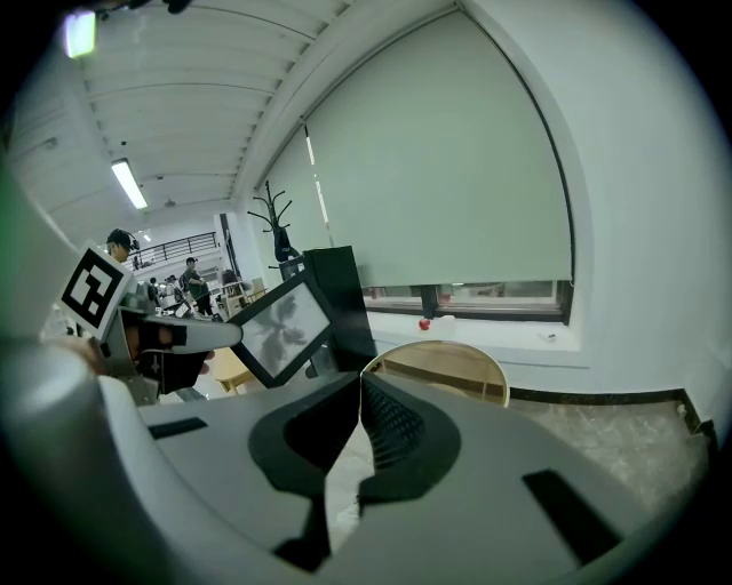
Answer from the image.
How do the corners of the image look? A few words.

Dark, with fisheye vignetting

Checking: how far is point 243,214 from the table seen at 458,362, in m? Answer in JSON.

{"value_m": 3.822}

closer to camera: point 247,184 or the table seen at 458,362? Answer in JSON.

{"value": "table seen at 458,362"}

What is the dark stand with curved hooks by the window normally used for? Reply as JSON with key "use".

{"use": "hanging coats and hats"}

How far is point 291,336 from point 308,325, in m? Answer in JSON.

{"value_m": 0.032}

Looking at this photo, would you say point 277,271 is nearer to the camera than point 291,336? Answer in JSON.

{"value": false}

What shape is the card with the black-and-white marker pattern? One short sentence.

The marker card is square.

